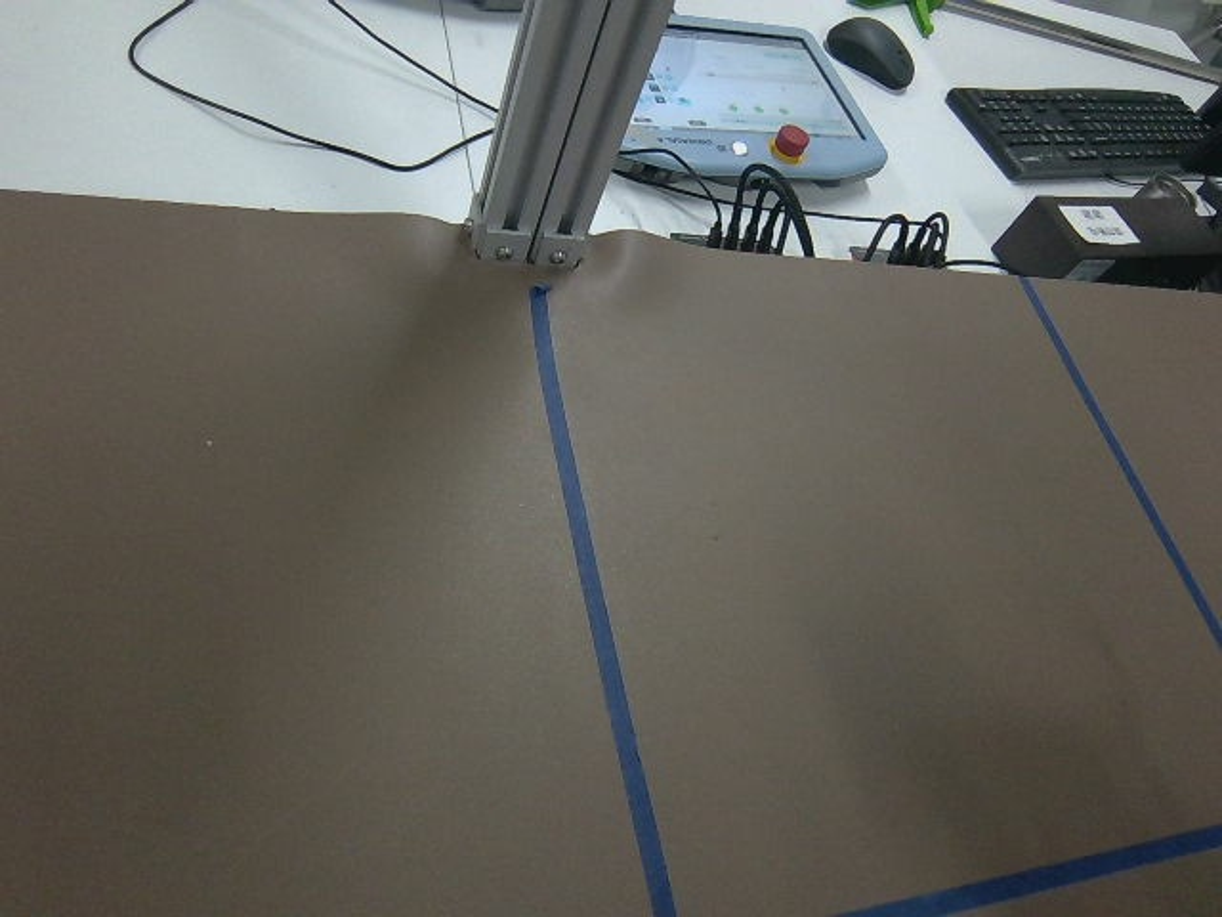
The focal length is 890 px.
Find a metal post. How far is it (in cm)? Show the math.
Pixel: (545, 134)
Opposite edges: (500, 108), (622, 141)
Span in the image = √((622 − 500)² + (141 − 108)²) = 126 px
Actual span ≈ 6.5 cm
Distance from the camera = focal length × actual span / span in the image = 890 × 6.5 / 126 = 45.9 cm
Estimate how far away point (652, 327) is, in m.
0.535
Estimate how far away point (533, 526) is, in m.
0.437
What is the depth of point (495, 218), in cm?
49.4
